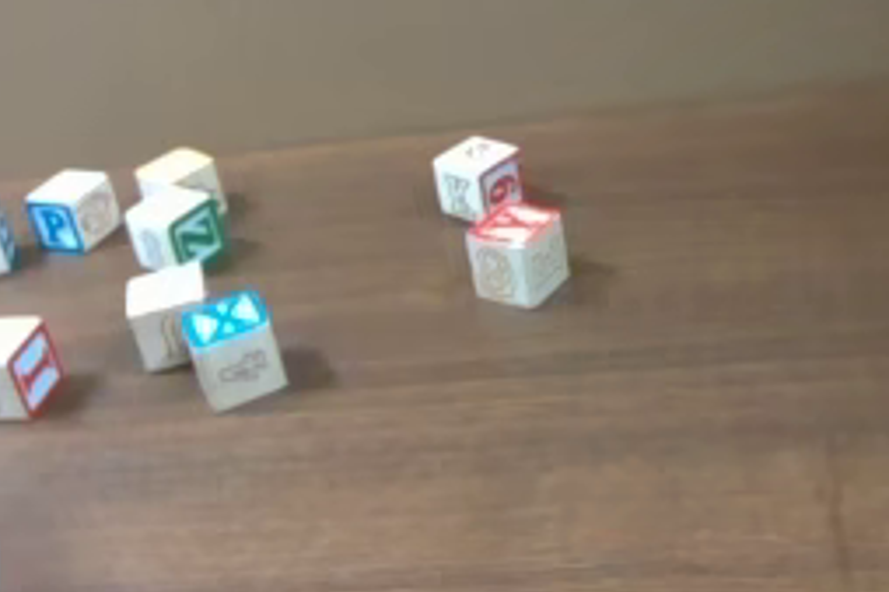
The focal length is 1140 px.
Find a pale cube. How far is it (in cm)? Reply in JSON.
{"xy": [159, 292], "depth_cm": 46.1}
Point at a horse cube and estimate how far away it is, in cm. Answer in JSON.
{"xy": [519, 243], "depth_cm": 45.8}
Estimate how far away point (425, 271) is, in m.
0.50
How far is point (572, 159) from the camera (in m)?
0.59
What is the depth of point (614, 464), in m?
0.38
